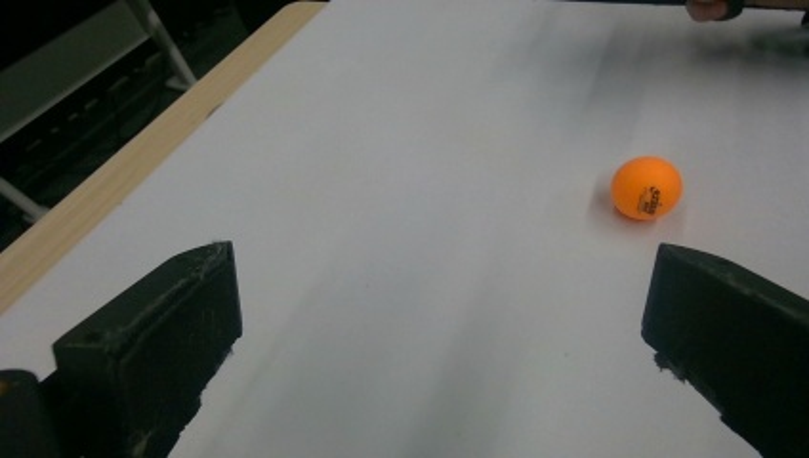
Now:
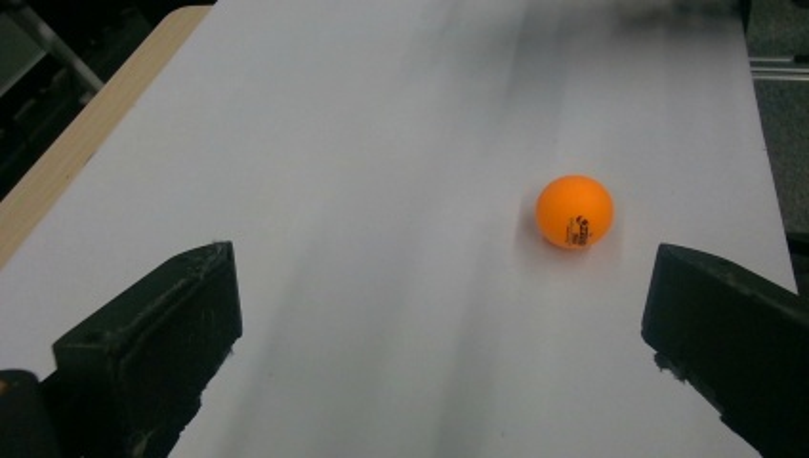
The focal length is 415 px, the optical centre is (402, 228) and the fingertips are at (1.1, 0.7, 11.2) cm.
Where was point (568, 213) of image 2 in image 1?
[640, 186]
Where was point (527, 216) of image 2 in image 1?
[601, 189]
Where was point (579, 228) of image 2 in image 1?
[651, 196]
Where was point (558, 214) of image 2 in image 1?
[630, 187]
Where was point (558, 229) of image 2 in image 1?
[629, 200]
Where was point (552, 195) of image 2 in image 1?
[627, 172]
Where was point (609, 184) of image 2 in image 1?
[680, 165]
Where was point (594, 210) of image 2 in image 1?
[664, 185]
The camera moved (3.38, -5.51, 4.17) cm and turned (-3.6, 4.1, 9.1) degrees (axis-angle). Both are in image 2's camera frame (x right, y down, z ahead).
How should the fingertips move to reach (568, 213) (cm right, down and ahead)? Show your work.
Match in image 1: (640, 186)
Lens distortion: small
Corrected for the turn = (640, 186) rotated by (3.6, -4.1, -9.1) degrees = (593, 128)
Shift in y = 128 - 213 = -85 px
Pixels from centre = 128 - 228 = -100 px
Depth = (focal length × move down - pixels from centre × move ahead) / shift = (415 × (-5.51) - (-100) × 4.17) / (-85) = (-2286.65 - (-417)) / (-85) = -1869.65 / (-85) = 22.0 cm
Right of the camera = (x - centre x) × depth / focal length = (568 - 402) × 22.0 / 415 = 8.8 cm
Down from the camera = (y - centre y) × depth / focal length = (213 - 228) × 22.0 / 415 = -0.8 cm
From the fingertips = (right, down, depth) - fingertips = (8.8, -0.8, 22.0) - (1.1, 0.7, 11.2) = (7.7, -1.5, 10.8) cm
Is that point where the fingertips would close? no
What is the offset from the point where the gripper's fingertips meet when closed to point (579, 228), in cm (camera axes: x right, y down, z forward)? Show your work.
Match in image 1: (651, 196)
Lens distortion: small
Corrected for the turn = (651, 196) rotated by (3.6, -4.1, -9.1) degrees = (605, 136)
Shift in y = 136 - 228 = -92 px
Pixels from centre = 136 - 228 = -92 px
Depth = (focal length × move down - pixels from centre × move ahead) / shift = (415 × (-5.51) - (-92) × 4.17) / (-92) = (-2286.65 - (-383.64)) / (-92) = -1903.01 / (-92) = 20.7 cm
Right of the camera = (x - centre x) × depth / focal length = (579 - 402) × 20.7 / 415 = 8.8 cm
Down from the camera = (y - centre y) × depth / focal length = (228 - 228) × 20.7 / 415 = 0.0 cm
From the fingertips = (right, down, depth) - fingertips = (8.8, 0.0, 20.7) - (1.1, 0.7, 11.2) = (7.7, -0.7, 9.5) cm
Is that point where the fingertips would close? no
